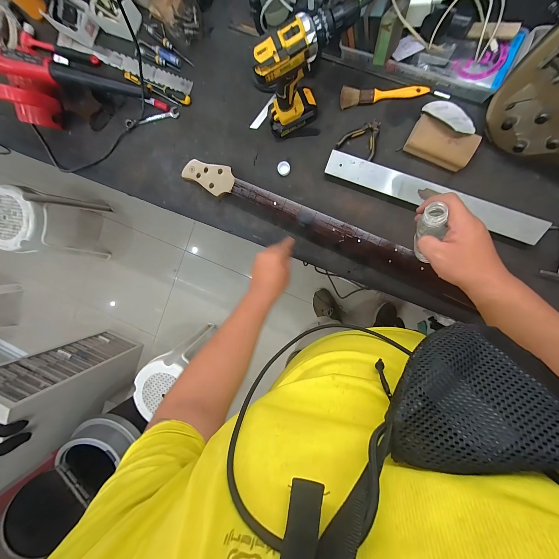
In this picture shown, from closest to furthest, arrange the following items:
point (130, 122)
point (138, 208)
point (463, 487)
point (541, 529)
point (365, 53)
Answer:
1. point (541, 529)
2. point (463, 487)
3. point (365, 53)
4. point (130, 122)
5. point (138, 208)

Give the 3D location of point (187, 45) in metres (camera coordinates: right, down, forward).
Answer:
(-0.239, -0.606, 0.611)

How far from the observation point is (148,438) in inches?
11.14

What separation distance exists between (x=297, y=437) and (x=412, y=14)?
2.532ft

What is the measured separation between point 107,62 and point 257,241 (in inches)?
25.47

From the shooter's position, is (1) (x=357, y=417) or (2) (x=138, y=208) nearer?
(1) (x=357, y=417)

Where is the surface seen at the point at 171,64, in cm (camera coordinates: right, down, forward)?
(-28.4, -56.5, 62.0)

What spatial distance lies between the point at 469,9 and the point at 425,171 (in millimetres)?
282

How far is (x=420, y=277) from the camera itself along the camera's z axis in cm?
53.2

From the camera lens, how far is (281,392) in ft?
0.87

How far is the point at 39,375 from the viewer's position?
43.69 inches

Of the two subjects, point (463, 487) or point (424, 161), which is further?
point (424, 161)

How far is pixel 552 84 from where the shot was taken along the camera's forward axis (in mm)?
399

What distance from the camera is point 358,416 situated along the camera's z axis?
0.772 ft

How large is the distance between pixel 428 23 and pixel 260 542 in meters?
0.83

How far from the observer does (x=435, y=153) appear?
0.52 m

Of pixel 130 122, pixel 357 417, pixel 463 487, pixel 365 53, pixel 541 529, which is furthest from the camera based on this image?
pixel 130 122

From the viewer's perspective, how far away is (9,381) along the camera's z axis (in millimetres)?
1025

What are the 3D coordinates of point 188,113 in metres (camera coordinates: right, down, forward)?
(-0.243, -0.445, 0.632)

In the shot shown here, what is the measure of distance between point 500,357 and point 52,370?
163.4cm

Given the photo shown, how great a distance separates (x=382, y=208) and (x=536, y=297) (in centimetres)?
35.4

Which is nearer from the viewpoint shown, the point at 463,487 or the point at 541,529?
the point at 541,529

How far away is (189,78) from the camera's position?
24.53 inches
